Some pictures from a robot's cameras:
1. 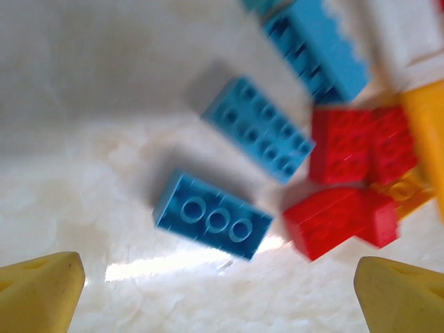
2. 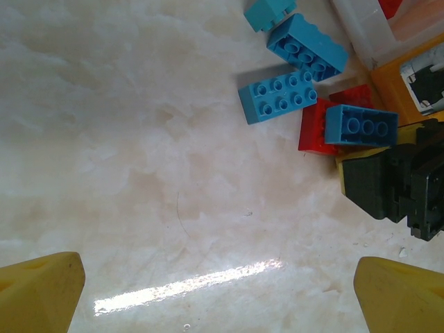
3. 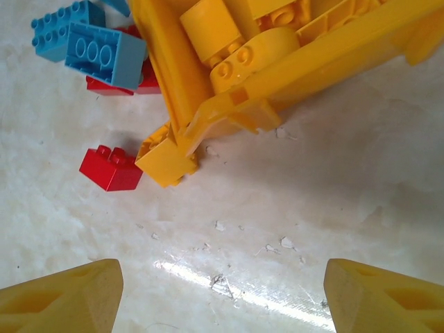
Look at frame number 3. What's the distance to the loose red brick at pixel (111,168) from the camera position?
19 centimeters
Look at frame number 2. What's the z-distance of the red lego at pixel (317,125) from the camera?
25 centimeters
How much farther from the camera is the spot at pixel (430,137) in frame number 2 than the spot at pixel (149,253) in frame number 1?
5 centimeters
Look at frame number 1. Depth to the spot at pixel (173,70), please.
15 centimeters
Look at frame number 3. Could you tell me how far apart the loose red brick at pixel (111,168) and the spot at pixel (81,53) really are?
8 centimeters
